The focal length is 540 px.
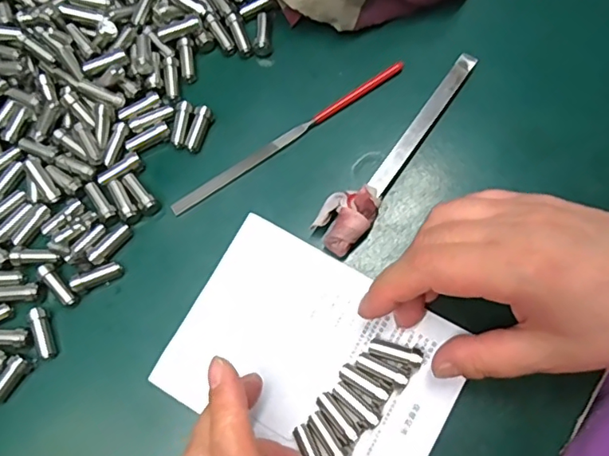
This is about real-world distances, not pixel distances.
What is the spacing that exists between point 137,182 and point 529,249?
0.687 ft

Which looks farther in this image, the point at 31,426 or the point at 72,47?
the point at 72,47

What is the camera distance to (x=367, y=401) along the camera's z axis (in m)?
0.262

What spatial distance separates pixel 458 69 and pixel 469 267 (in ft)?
0.465

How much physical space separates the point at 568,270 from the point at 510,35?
0.172 m

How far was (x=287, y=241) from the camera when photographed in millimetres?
294

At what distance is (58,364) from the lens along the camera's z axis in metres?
0.287

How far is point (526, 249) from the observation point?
212 millimetres

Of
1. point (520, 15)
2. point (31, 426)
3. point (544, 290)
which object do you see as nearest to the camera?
point (544, 290)

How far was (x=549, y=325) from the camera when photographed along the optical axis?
0.219 m

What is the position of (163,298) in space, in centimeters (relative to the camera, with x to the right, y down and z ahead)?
(-7.8, 3.9, 29.5)

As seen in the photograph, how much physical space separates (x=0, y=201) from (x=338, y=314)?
20.1 centimetres

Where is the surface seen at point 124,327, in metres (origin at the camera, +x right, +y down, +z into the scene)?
(-0.098, 0.054, 0.292)

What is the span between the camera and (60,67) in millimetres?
320

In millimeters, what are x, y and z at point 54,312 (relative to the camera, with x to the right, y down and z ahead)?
(-136, 46, 291)

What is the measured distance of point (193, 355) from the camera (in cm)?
27.8

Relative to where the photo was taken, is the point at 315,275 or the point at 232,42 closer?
the point at 315,275

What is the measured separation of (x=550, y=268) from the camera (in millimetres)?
208

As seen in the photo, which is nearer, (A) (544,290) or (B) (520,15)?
(A) (544,290)

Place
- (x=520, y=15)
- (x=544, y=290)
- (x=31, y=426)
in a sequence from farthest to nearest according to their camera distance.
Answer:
(x=520, y=15) → (x=31, y=426) → (x=544, y=290)

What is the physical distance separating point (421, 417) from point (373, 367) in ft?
0.109

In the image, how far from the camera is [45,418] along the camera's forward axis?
28.4 centimetres

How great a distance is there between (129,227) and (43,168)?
0.060 metres
